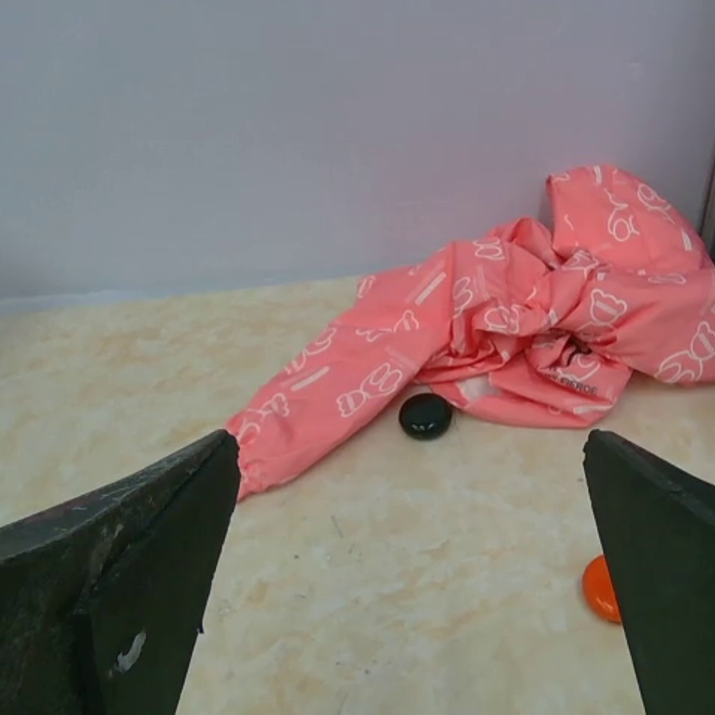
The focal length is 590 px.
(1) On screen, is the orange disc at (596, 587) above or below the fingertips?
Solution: below
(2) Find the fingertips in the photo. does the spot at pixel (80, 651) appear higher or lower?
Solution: lower
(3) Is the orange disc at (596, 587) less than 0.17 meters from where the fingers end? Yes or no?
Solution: no
